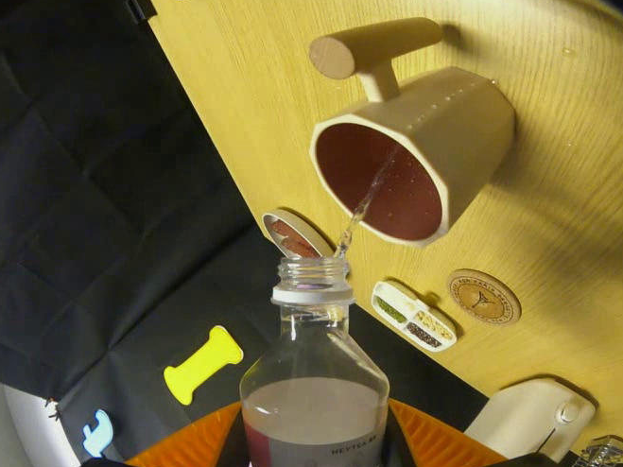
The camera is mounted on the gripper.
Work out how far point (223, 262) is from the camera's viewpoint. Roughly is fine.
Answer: 1080 mm
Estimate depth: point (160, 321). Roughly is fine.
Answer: 989 mm
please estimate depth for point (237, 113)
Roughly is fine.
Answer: 398 mm
